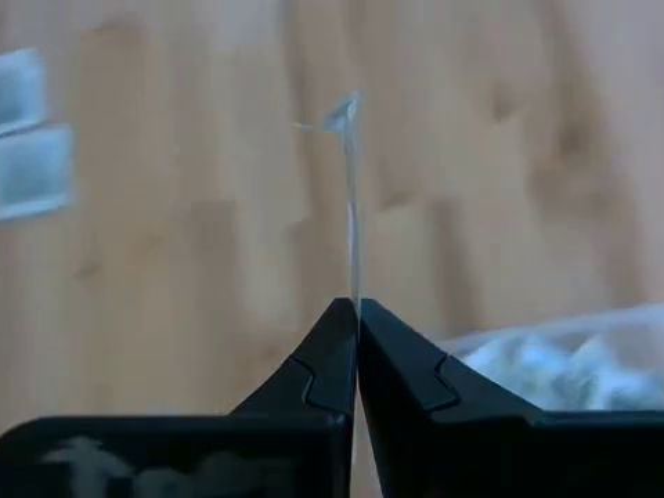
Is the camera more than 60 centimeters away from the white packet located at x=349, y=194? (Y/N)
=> N
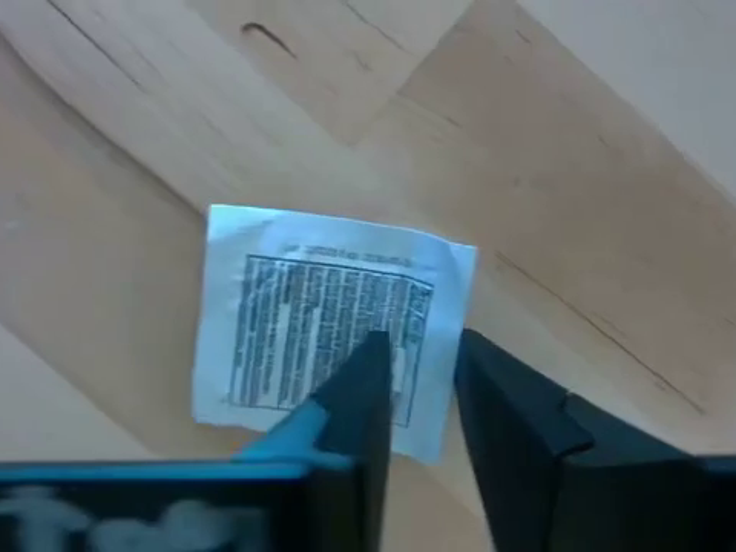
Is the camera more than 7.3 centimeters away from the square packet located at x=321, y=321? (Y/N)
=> Y
